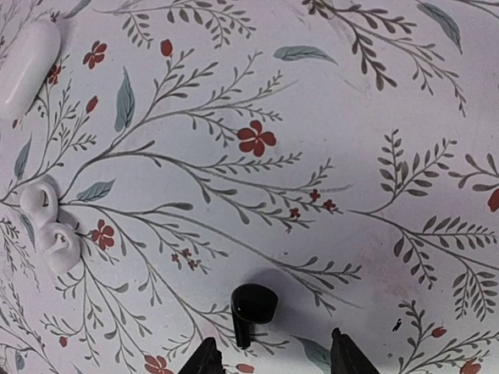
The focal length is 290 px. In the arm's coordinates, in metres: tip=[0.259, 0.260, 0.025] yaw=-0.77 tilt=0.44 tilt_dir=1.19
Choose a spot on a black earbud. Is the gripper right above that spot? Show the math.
Black earbud: at (255, 302)
Going straight down, the gripper lands at: (283, 326)
Gap right in the picture ≈ -0.010 m
Gap up in the picture ≈ 0.014 m
Picture right, in the arm's axes = (cos(yaw), sin(yaw)) = (cos(-0.77), sin(-0.77)) = (0.718, -0.696)
Picture up, in the arm's axes = (-sin(yaw), cos(yaw)) = (0.696, 0.718)
Move = gap right × picture right + gap up × picture up = -0.010 × (0.718, -0.696) + 0.014 × (0.696, 0.718) = (0.003, 0.017) m
Goal = tip + move = (0.259, 0.260) + (0.003, 0.017) = (0.262, 0.277) m
Distance to move = √(0.003² + 0.017²) = 0.017 m
Lined up (within 0.02 m)? 0.017 < 0.02, so yes
